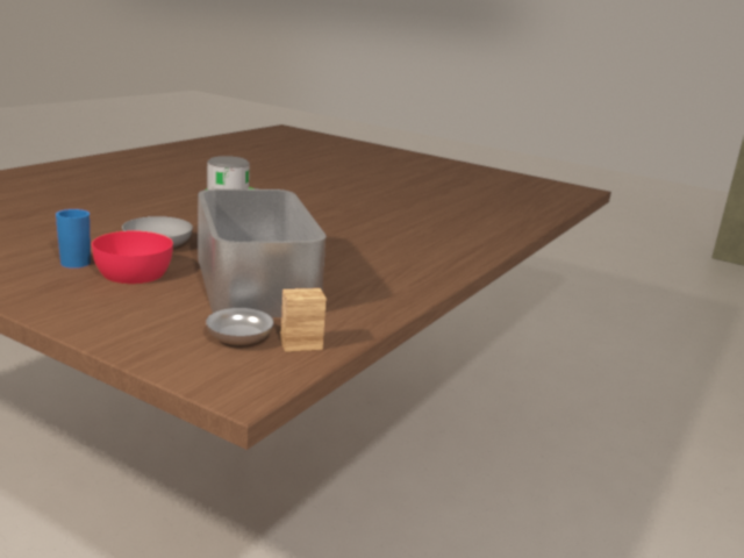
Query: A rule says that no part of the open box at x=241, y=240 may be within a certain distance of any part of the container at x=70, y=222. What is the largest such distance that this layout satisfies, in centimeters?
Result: 15.7 cm
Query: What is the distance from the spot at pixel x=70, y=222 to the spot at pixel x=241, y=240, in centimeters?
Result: 26.2 cm
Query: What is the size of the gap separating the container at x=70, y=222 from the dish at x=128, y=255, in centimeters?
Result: 1.7 cm
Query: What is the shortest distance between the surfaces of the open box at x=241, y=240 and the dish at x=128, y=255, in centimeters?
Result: 4.2 cm
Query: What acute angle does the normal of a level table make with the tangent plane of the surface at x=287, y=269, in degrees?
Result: 0°
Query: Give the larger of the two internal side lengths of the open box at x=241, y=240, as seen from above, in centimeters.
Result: 24.8 cm
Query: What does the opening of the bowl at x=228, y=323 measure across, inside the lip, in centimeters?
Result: 7.9 cm
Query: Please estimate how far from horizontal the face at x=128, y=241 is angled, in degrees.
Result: 82°
